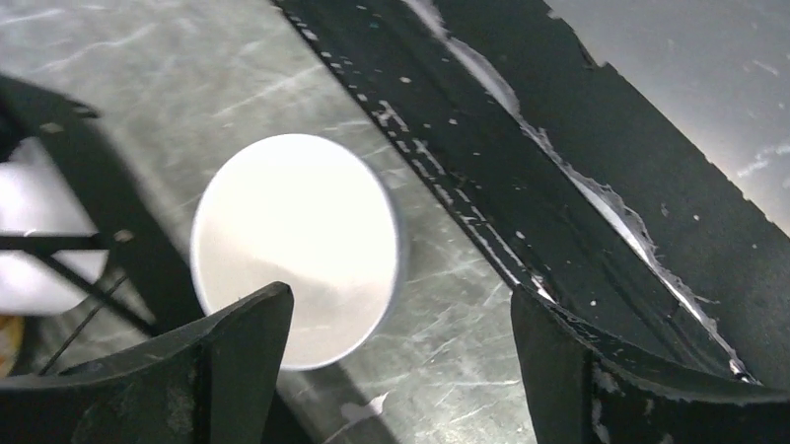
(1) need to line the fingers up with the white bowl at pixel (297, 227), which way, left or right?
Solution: left
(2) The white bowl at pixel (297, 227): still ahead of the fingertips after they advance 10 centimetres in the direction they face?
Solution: Nope.
